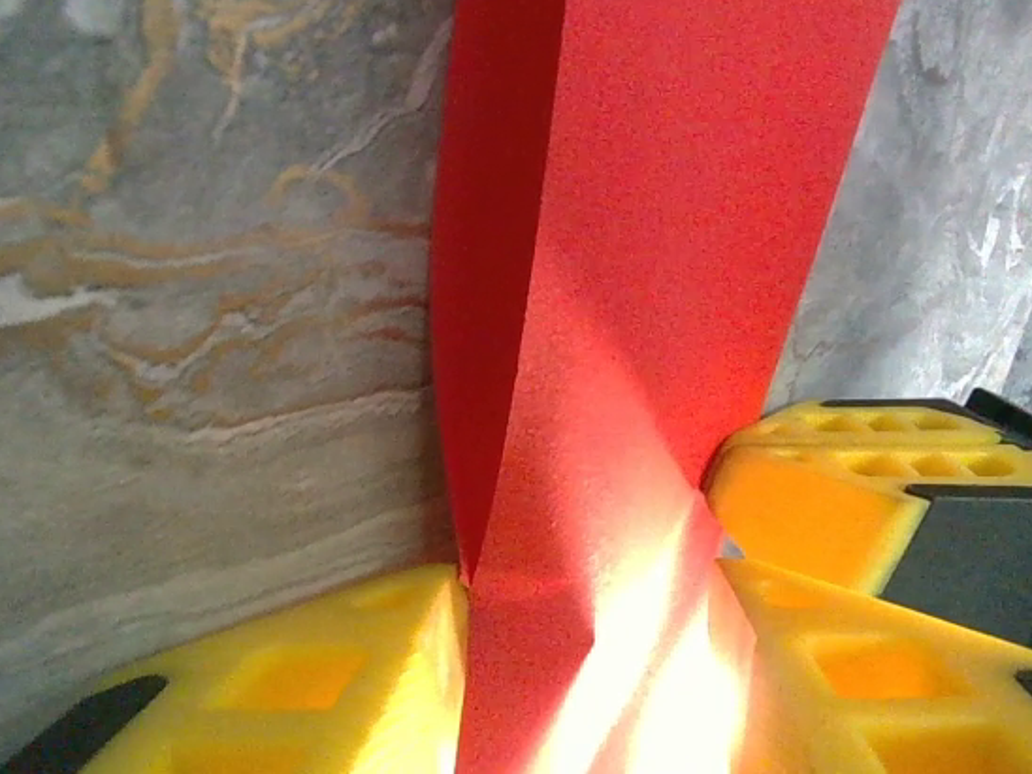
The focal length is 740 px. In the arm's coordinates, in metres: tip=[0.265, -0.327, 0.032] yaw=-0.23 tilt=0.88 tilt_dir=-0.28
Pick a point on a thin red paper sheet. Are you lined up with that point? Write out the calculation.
Thin red paper sheet: at (671, 31)
Spot straight below the gripper: (501, 545)
Gap right in the image ≈ 0.030 m
Gap up in the image ≈ 0.064 m
Image right, in the arm's axes = (cos(yaw), sin(yaw)) = (cos(-0.23), sin(-0.23)) = (0.974, -0.228)
Image up, in the arm's axes = (-sin(yaw), cos(yaw)) = (0.228, 0.974)
Move = gap right · image right + gap up · image up = 0.030 · (0.974, -0.228) + 0.064 · (0.228, 0.974) = (0.044, 0.055) m
Goal = tip + move = (0.265, -0.327) + (0.044, 0.055) = (0.309, -0.272) m
Distance to move = √(0.044² + 0.055²) = 0.070 m
Lined up (within 0.02 m)? 0.070 ≥ 0.02, so no
